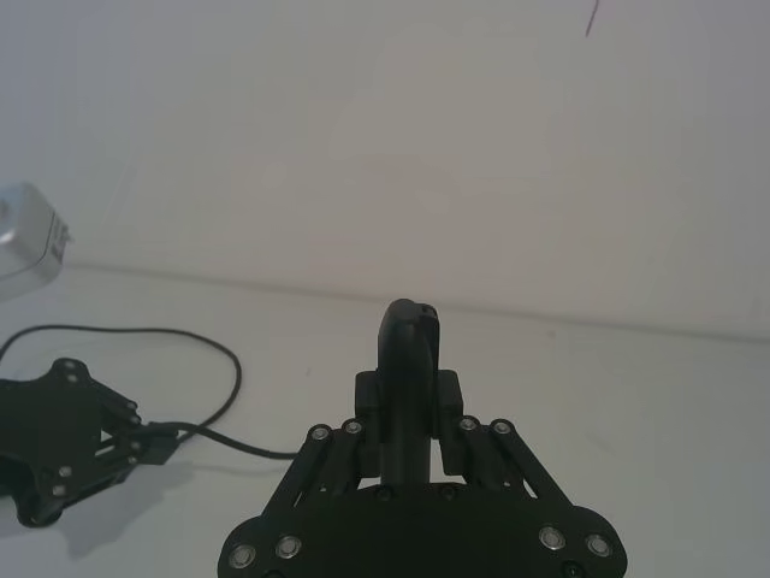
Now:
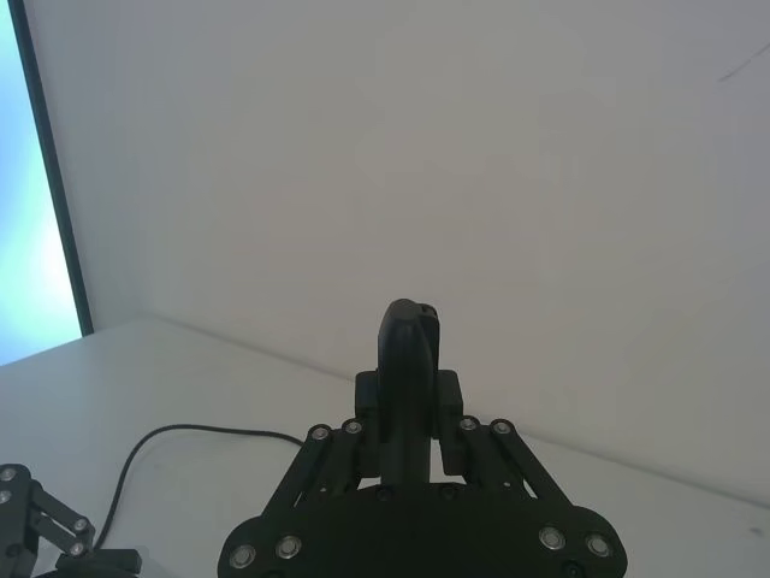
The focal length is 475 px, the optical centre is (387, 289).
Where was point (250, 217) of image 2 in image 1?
[104, 121]
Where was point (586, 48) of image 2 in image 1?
out of view
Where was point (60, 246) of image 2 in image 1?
out of view
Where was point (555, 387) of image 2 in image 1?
[412, 251]
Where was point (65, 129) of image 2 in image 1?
out of view
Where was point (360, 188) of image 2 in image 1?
[221, 82]
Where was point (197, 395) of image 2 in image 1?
[72, 306]
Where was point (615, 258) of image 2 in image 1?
[449, 131]
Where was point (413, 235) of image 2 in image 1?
[278, 126]
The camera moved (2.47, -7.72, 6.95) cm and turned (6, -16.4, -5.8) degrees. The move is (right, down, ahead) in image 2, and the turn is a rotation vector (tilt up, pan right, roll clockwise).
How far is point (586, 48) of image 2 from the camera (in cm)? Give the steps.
Same point in image 1: out of view, so can't triangulate
Estimated depth ≈ 38.4 cm
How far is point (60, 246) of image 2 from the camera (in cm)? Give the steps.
Same point in image 1: out of view, so can't triangulate
Estimated depth ≈ 78.6 cm
